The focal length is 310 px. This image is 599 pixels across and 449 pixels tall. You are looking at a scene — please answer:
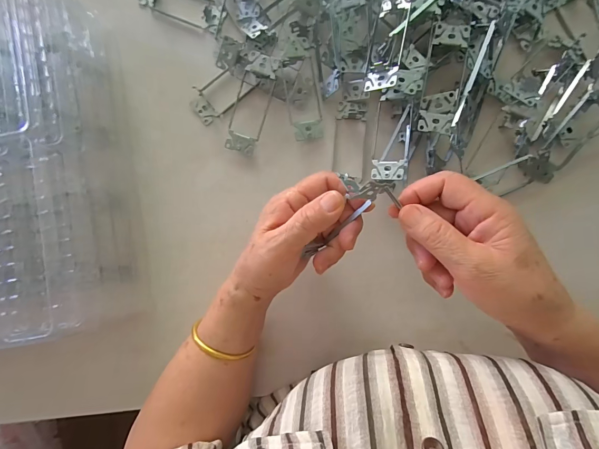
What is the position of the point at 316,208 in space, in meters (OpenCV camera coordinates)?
(0.013, -0.012, 0.237)

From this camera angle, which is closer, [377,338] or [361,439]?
[361,439]

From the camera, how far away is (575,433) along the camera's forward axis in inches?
6.70

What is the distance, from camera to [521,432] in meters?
0.179

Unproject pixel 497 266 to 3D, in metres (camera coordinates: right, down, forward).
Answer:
(0.133, 0.028, 0.206)

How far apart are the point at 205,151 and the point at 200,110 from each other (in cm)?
4.9

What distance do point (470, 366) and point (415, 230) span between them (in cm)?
10.3

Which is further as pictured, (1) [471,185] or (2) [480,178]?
(2) [480,178]

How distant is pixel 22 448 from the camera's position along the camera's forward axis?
0.553m

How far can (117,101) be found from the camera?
37.7cm

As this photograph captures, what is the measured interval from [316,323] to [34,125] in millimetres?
329

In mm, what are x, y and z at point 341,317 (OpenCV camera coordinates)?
(49, 107, 359)

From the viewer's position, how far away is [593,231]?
1.107ft

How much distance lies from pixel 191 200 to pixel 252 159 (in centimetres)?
8.7

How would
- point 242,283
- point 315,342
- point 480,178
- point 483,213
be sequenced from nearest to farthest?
point 483,213, point 242,283, point 480,178, point 315,342

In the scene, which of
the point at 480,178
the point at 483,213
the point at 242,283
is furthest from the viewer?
the point at 480,178

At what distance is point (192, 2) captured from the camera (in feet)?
1.252

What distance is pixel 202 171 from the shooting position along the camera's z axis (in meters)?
0.371

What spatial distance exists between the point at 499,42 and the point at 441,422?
14.03 inches

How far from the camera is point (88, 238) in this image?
0.309 m

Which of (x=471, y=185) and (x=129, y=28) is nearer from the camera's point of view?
(x=471, y=185)

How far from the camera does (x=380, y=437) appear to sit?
18.5cm
